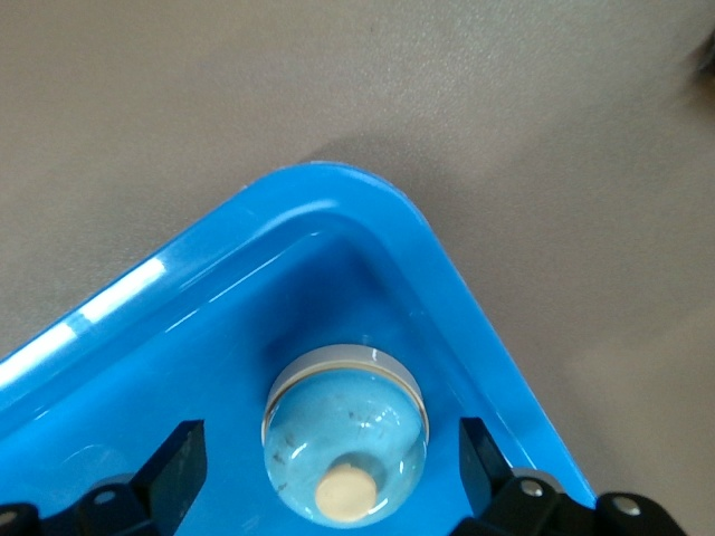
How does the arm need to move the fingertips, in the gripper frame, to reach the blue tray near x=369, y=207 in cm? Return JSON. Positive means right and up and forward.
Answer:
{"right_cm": 1.3, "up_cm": 8.2, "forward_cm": -3.4}
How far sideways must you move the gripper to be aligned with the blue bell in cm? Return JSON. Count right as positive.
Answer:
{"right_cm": 0.6}
